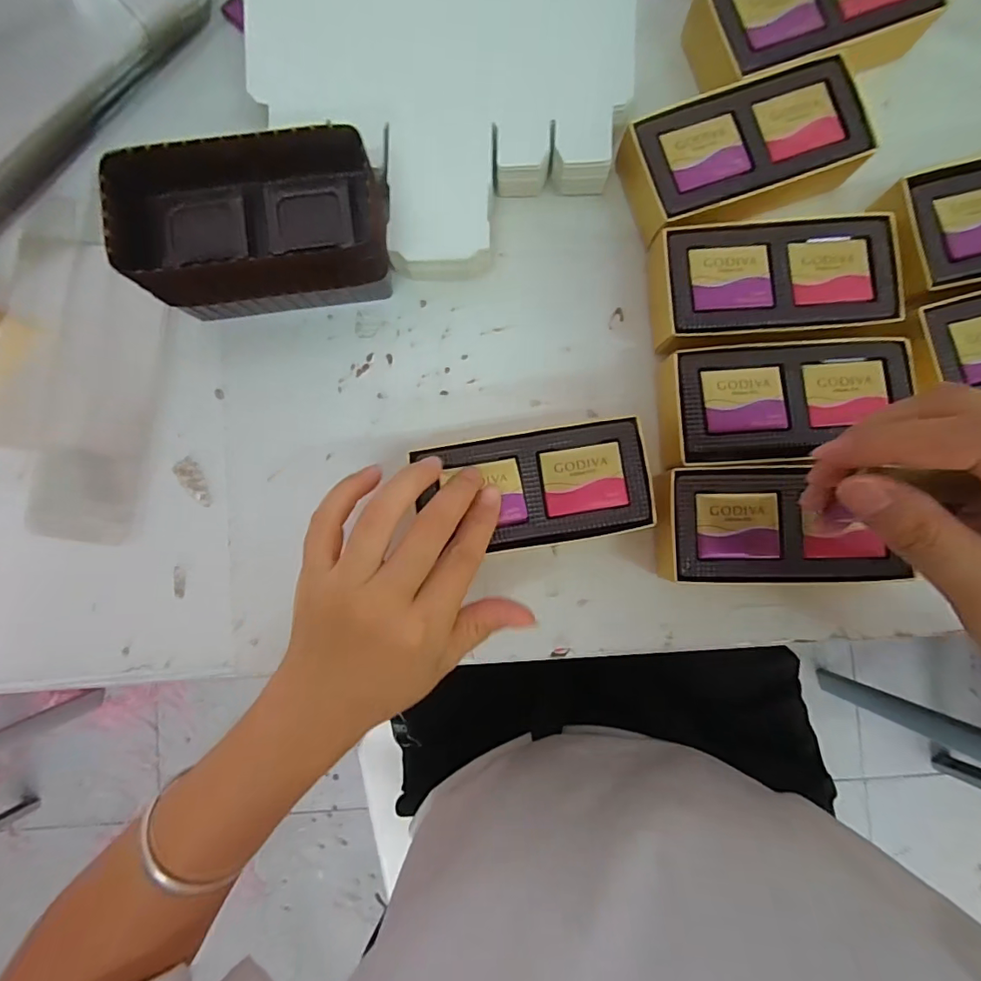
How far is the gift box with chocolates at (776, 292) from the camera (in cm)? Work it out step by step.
Edge pixels: (649, 292), (901, 267)
Actual size ≈ 13.2 cm
Size in the image = √((901 - 649)² + (292 - 267)²) = 253 px
Focal length ≈ 500 px
Distance from the camera = focal length × actual size / size in the image = 500 × 13.2 / 253 = 26.1 cm
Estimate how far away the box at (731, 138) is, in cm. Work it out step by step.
Edge pixels: (623, 189), (864, 106)
Actual size ≈ 13.4 cm
Size in the image = √((864 - 623)² + (189 - 106)²) = 255 px
Distance from the camera = focal length × actual size / size in the image = 500 × 13.4 / 255 = 26.3 cm
